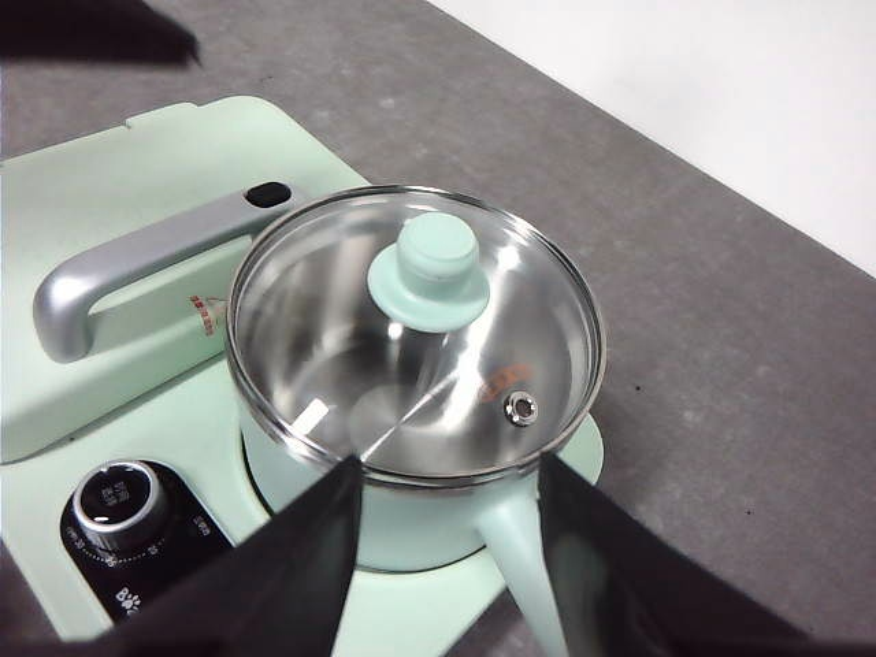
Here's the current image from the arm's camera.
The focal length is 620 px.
| fingertip plane to the lid seen at x=405, y=383 (meters) | 0.180 |
| the lid seen at x=405, y=383 side relative to gripper (left/right) | left |
